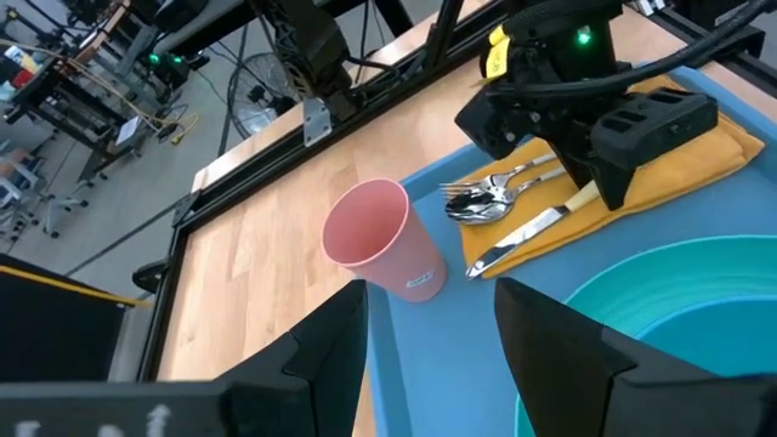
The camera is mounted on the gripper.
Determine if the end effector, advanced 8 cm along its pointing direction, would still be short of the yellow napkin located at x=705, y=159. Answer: Yes.
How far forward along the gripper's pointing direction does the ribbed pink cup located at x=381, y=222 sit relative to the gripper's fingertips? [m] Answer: The along-axis distance from the fingertips to the ribbed pink cup located at x=381, y=222 works out to 0.229 m.
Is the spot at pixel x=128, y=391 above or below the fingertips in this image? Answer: In the image, the spot at pixel x=128, y=391 is below the fingertips.
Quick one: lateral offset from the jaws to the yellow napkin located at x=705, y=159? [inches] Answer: The arm's lateral step to align the jaws with the yellow napkin located at x=705, y=159 is 8.9 in right.
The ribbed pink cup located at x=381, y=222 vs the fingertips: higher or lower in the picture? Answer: The ribbed pink cup located at x=381, y=222 is higher in the picture.
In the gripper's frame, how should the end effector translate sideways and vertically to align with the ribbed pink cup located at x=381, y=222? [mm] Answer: To center the ribbed pink cup located at x=381, y=222 on the tool axis, the gripper moves 20 mm left and 63 mm down.
